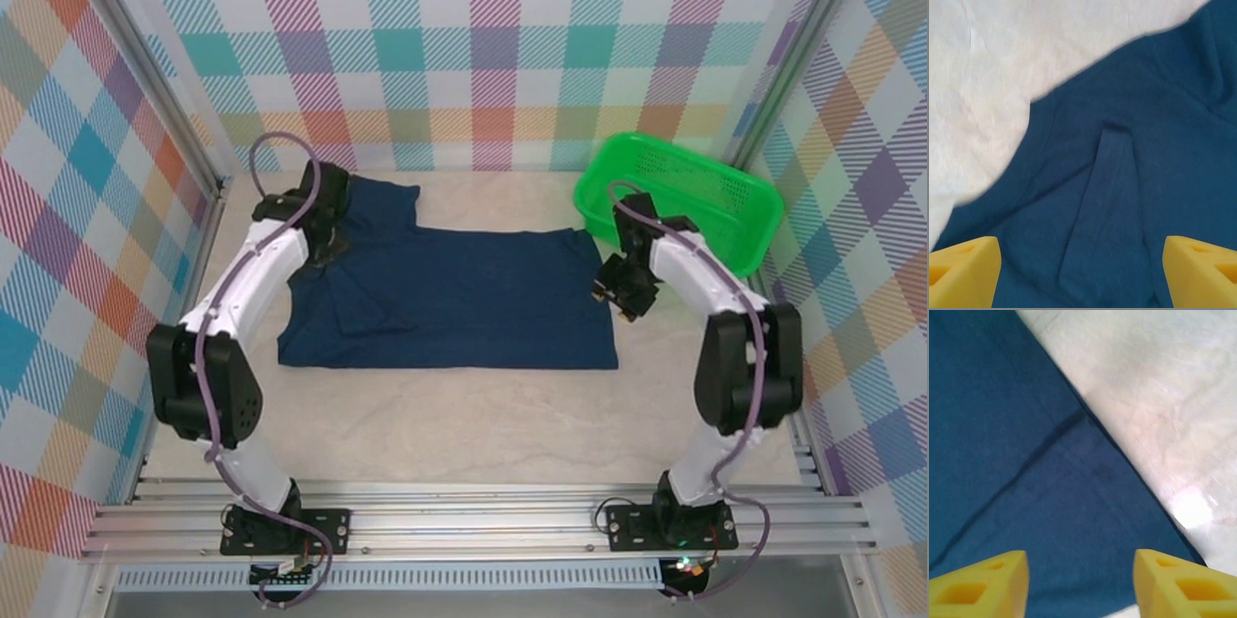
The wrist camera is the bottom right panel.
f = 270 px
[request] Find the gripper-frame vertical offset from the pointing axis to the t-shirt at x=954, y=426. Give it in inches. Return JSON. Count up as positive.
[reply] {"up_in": 0.6}
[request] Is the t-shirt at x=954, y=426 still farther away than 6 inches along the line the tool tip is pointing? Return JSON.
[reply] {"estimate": false}
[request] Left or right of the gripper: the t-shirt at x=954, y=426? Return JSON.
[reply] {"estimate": "left"}
